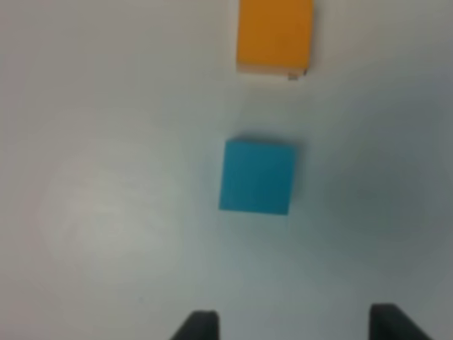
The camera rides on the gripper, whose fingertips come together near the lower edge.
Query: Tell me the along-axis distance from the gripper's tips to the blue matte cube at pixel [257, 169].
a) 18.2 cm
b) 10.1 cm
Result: a
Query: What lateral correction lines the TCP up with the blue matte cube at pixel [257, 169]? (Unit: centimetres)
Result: Left by 0.5 cm.
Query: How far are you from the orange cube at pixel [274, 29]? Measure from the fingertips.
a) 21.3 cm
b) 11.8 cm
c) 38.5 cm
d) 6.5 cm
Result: a
